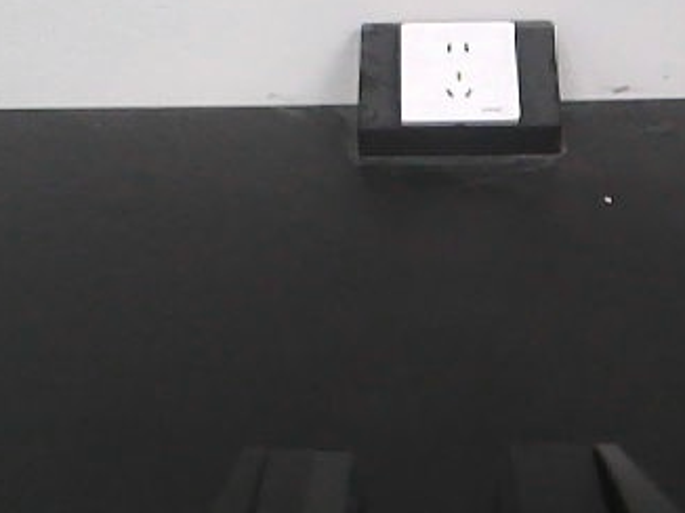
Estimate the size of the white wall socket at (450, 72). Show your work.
Physical span: about 8.2 cm
Edges: (402, 72), (515, 72)
Apparent span = 515 - 402 = 113 px
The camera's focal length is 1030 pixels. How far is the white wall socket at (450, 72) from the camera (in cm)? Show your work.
Depth = focal length * physical span / apparent span = 1030 * 8.2 / 113 = 74.7 cm
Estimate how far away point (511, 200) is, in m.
0.70
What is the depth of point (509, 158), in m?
0.74
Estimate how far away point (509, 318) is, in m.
0.59
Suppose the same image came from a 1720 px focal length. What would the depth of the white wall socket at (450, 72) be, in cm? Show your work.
Depth = focal length * physical span / apparent span = 1720 * 8.2 / 113 = 124.8 cm
